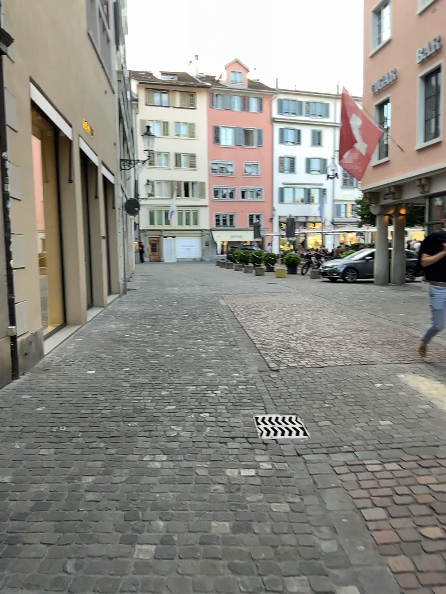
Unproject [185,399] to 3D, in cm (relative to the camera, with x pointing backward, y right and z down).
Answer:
(-439, -32, 97)

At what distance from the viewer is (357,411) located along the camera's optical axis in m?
4.08

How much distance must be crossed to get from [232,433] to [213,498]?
0.97 metres

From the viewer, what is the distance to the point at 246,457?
323cm

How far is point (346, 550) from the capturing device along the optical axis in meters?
2.23

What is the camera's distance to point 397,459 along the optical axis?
10.3ft

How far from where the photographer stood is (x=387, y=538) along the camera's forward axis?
230 cm

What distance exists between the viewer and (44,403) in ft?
13.8

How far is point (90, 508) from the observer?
253 centimetres

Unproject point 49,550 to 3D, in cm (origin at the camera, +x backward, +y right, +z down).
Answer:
(-219, -77, 115)

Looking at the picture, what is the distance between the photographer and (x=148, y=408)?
411cm

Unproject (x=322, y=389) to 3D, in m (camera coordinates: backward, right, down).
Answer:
(-4.67, 0.95, 0.94)

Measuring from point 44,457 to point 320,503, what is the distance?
1733 millimetres

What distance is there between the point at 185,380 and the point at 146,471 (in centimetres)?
200

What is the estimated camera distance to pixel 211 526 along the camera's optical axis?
239 cm
